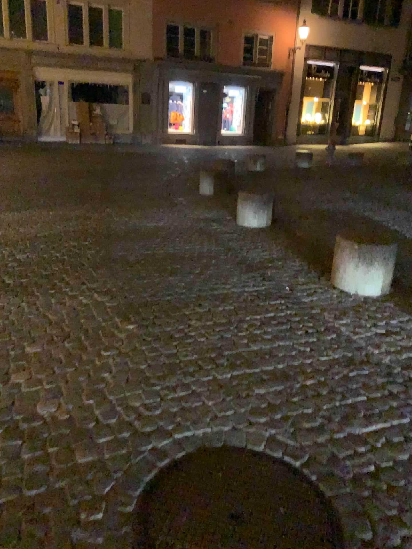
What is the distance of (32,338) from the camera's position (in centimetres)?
279

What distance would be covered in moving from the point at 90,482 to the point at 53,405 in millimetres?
549

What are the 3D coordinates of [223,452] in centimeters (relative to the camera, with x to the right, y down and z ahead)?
(8, 79, 194)

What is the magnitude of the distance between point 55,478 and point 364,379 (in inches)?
66.5

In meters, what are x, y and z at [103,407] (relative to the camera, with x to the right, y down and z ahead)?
(-0.49, 0.66, 2.17)

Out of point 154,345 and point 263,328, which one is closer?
point 154,345

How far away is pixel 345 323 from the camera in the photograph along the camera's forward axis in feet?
10.6

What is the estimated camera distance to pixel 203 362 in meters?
2.61

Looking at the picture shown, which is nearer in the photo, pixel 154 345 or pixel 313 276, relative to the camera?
pixel 154 345

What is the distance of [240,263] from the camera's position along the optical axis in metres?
4.33

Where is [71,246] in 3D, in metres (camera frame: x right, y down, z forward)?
(-1.34, -0.22, 4.52)

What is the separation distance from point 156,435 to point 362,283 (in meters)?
2.38

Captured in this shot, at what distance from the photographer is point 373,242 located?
3857 mm

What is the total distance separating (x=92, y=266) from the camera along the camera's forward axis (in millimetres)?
4035

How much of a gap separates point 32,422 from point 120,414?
0.39 m

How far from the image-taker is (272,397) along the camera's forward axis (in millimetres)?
2344

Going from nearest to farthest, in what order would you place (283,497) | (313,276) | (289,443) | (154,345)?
1. (283,497)
2. (289,443)
3. (154,345)
4. (313,276)

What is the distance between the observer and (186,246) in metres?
4.75

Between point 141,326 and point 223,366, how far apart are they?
68 cm

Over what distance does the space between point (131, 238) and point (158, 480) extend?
3.40 metres

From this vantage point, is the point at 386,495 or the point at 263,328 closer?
the point at 386,495

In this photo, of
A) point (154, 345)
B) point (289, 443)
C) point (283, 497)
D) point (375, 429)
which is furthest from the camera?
point (154, 345)

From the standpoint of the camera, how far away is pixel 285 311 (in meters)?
3.38
